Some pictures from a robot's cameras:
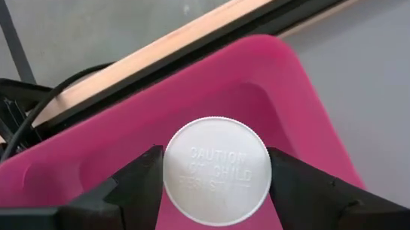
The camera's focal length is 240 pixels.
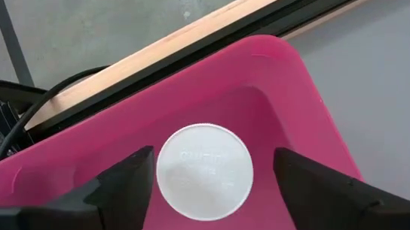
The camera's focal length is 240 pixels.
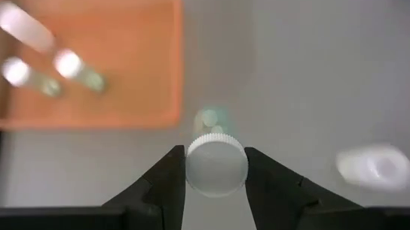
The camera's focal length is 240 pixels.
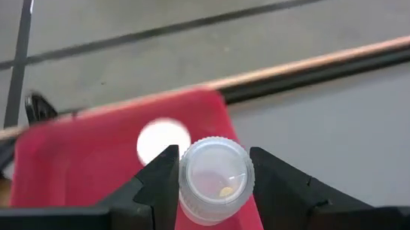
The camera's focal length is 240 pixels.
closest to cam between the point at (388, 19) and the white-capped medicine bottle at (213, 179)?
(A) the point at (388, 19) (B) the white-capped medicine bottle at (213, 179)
B
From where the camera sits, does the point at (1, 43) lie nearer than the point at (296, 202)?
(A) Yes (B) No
B
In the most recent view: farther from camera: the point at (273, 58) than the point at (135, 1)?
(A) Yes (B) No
B
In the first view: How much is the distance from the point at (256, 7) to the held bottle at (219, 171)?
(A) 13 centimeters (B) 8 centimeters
A
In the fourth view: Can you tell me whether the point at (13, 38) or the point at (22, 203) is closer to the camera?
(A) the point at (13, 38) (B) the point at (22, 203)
B
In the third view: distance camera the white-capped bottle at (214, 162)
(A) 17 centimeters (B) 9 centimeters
B
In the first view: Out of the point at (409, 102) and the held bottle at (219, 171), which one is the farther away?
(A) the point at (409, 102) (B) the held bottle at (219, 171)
A
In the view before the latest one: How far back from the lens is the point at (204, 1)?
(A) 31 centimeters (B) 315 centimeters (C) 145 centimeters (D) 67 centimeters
A
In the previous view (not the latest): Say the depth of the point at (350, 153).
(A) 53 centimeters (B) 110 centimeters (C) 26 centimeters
C
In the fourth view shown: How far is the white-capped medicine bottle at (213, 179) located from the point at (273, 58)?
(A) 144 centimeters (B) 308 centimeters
A
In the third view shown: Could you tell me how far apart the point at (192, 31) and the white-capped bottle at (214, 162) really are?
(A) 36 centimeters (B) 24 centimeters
B
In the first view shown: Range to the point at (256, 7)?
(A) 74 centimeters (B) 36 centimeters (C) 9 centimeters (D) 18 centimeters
D
